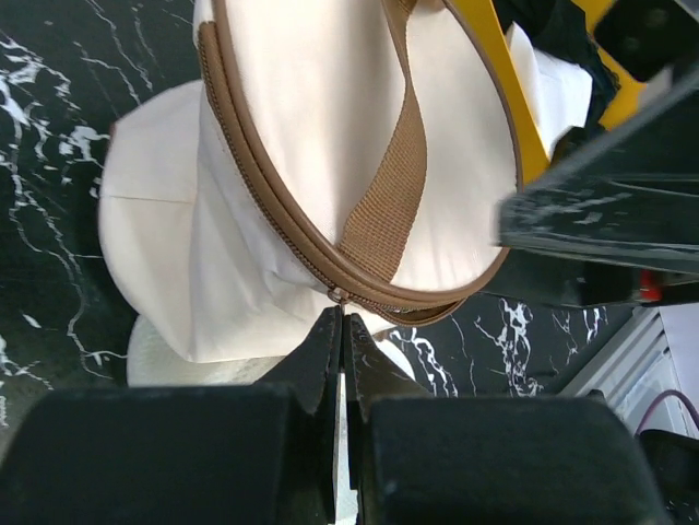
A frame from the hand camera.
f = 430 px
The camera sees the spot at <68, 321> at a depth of 25.8 centimetres.
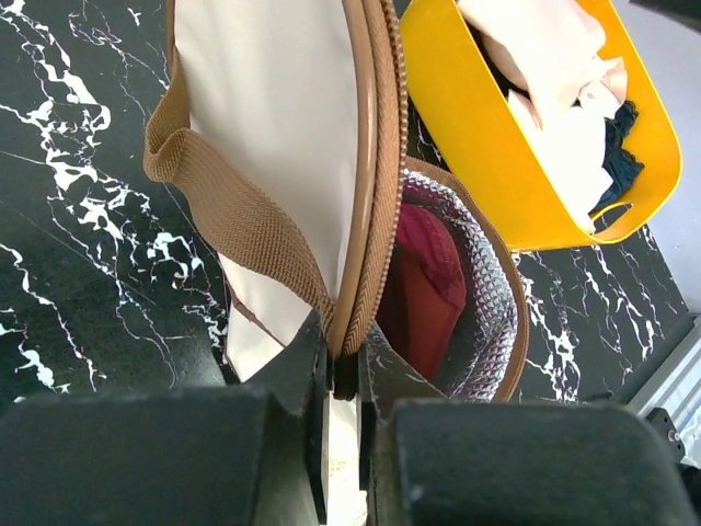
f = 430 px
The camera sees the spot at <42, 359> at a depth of 29.3 centimetres.
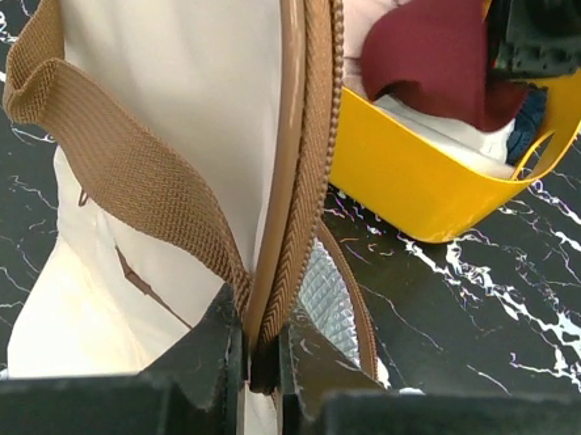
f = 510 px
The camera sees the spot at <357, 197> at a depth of 44.6 centimetres.
